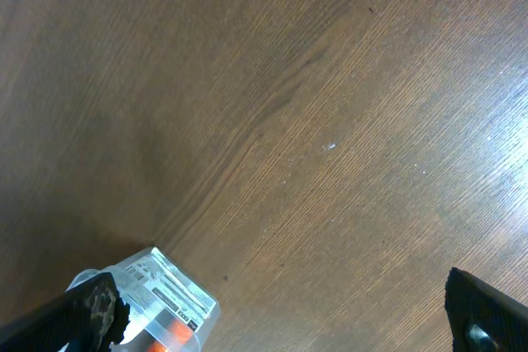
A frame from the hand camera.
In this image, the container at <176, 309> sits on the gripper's left.
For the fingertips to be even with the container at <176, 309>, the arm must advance 14.5 cm.
